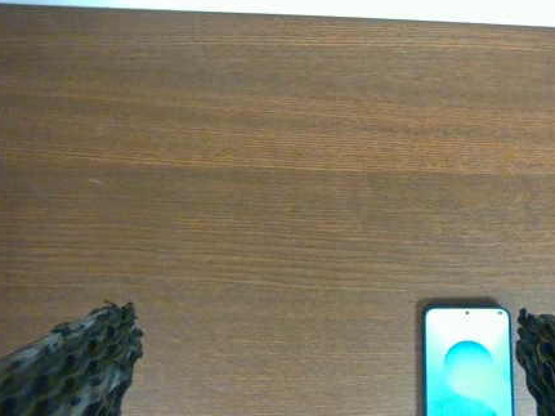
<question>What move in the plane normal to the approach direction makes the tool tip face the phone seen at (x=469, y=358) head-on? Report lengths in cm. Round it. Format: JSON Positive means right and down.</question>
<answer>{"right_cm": 11, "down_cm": 21}</answer>
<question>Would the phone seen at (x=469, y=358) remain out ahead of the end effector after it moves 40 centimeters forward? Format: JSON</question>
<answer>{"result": false}</answer>
